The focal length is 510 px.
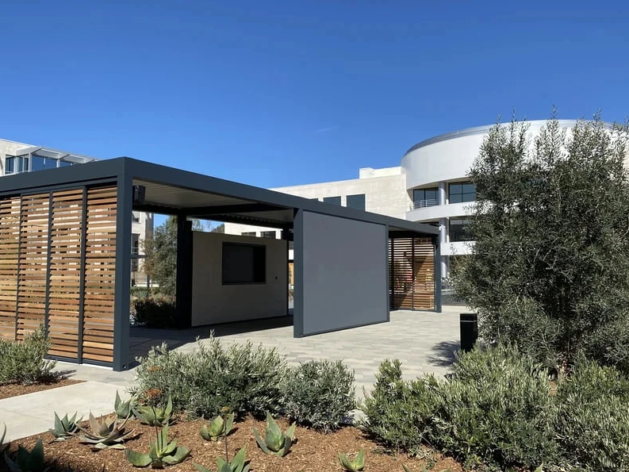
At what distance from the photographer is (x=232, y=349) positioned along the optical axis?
17.7 ft

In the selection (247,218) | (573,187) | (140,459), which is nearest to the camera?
(140,459)

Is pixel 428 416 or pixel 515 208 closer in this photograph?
pixel 428 416

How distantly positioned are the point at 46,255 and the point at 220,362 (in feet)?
18.7

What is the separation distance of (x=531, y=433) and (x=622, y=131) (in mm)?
4958

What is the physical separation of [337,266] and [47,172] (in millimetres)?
8059

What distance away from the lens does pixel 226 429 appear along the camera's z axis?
442 cm

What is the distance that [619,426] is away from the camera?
3693mm

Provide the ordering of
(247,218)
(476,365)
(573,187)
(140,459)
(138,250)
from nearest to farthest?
1. (140,459)
2. (476,365)
3. (573,187)
4. (247,218)
5. (138,250)

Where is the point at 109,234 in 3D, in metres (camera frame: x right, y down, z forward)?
(-3.45, -0.03, 8.48)

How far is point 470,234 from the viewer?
7.87 metres

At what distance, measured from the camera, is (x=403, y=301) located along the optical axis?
2297 centimetres

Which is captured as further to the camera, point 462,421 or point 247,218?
point 247,218

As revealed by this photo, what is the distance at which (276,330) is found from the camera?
14668 mm

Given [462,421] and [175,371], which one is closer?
[462,421]

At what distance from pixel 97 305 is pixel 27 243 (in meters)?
2.34

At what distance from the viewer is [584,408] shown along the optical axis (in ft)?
13.4

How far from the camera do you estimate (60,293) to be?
8.99 m

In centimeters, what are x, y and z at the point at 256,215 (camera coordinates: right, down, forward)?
(-187, -66, 1628)

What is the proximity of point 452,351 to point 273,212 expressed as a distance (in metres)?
6.47

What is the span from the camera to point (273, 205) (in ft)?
42.2

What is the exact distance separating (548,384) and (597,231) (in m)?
2.82

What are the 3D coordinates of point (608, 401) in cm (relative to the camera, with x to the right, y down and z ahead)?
(253, 142, 437)
